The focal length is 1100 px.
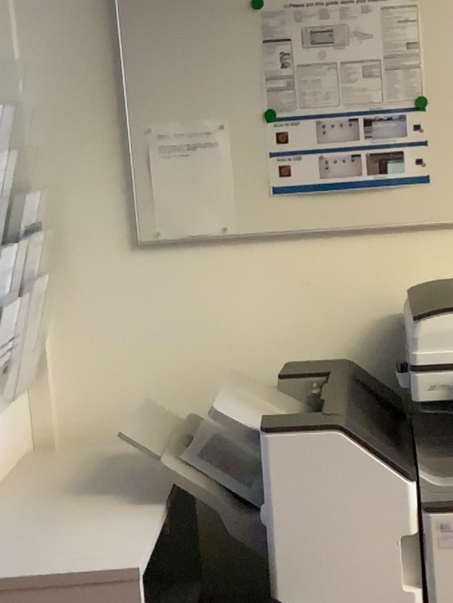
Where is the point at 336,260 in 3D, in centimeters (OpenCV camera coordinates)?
(29, -11, 284)

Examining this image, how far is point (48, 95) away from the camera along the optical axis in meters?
2.84

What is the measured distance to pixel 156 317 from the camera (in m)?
2.91

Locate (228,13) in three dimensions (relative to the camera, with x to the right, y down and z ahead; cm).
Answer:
(0, -73, 275)

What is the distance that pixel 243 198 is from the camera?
9.28 ft

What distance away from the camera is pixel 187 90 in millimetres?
2796

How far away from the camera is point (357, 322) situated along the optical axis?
2873mm

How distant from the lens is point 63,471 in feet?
8.89

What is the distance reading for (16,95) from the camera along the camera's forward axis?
282cm

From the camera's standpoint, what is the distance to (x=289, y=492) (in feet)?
7.41

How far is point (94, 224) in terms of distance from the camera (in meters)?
2.89

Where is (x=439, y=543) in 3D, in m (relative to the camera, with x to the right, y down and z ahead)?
(0.43, 0.49, 2.23)
